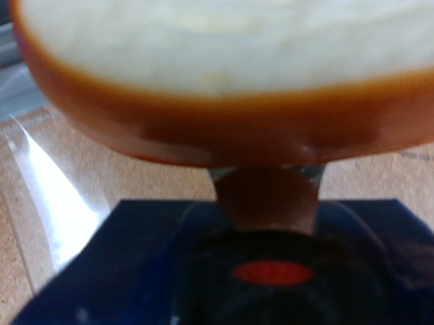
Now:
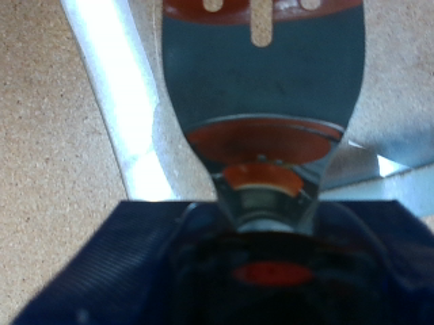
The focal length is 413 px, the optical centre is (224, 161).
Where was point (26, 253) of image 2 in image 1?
out of view
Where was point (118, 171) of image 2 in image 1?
hidden
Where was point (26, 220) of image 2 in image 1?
out of view
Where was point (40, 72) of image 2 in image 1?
out of view
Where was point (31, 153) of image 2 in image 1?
out of view
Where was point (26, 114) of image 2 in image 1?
out of view
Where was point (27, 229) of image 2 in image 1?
out of view
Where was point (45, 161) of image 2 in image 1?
out of view
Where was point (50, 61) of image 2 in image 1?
out of view
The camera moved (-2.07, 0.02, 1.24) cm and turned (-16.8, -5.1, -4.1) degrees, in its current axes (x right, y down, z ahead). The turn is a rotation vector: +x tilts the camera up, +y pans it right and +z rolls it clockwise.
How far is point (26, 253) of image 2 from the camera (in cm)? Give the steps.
Match in image 1: out of view, so can't triangulate
Estimated depth: about 28.3 cm
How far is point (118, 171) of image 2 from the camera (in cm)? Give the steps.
Match in image 1: hidden, so can't triangulate
Estimated depth: about 26.8 cm
